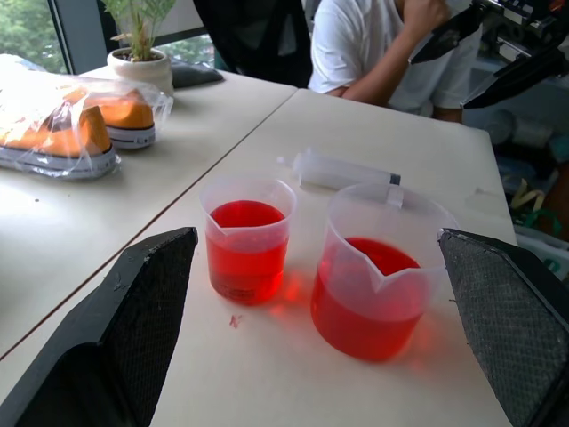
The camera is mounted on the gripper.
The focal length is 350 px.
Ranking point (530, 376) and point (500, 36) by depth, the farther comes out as point (500, 36).
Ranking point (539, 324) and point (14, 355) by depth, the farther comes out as point (14, 355).
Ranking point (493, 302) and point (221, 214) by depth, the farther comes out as point (221, 214).
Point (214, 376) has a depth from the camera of 23.4 cm.
